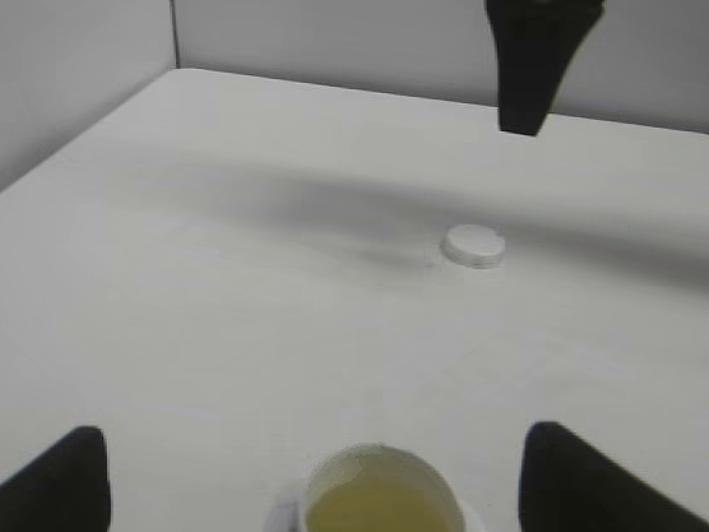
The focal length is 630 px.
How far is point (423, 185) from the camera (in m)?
0.525
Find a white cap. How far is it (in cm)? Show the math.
Position in the image: (469, 245)
Edges: (443, 246), (504, 246)
Span in the image = 504 - 443 = 61 px
Physical span ≈ 4.2 cm
Depth = focal length · physical span / span in the image = 630 · 4.2 / 61 = 43.4 cm
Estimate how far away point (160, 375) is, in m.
0.340
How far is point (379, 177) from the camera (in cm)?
53.4
